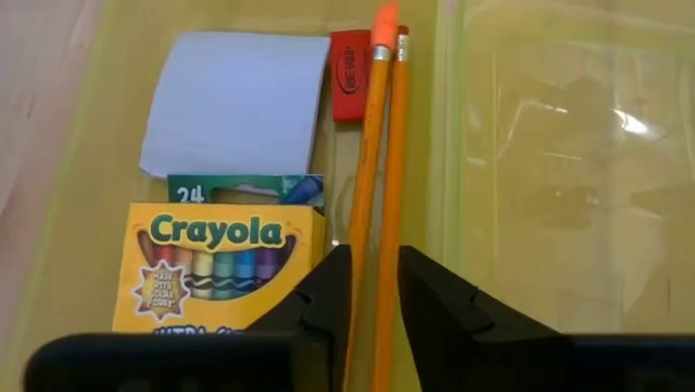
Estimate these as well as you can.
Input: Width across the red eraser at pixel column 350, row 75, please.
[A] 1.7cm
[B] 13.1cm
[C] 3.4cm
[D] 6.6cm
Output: [A]
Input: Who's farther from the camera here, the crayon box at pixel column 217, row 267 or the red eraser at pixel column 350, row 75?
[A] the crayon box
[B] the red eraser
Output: [B]
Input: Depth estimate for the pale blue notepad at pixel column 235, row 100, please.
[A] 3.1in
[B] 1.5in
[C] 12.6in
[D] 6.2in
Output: [D]
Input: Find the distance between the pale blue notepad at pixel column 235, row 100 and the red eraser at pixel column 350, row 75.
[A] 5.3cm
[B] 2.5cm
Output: [A]
